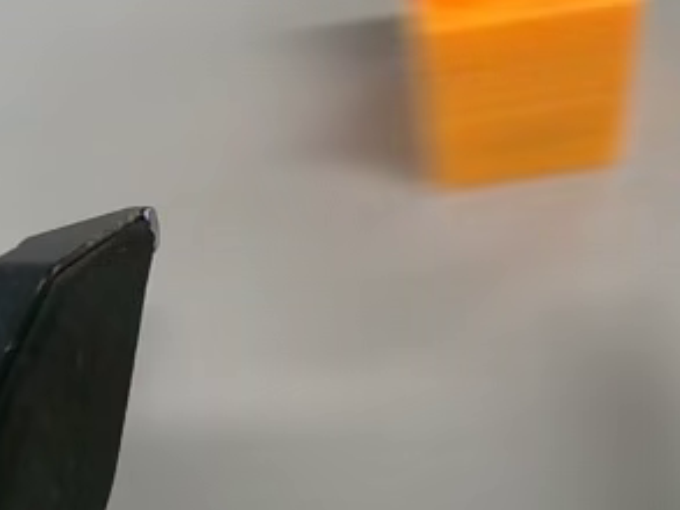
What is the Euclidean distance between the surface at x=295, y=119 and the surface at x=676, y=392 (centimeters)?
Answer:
7.6cm
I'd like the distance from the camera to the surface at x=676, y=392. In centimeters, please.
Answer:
11.4cm
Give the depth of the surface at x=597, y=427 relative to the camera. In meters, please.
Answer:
0.115m
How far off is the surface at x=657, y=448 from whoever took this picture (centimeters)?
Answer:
10.9cm
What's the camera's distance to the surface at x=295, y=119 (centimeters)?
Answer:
15.5cm
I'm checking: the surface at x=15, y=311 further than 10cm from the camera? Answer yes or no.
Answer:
No
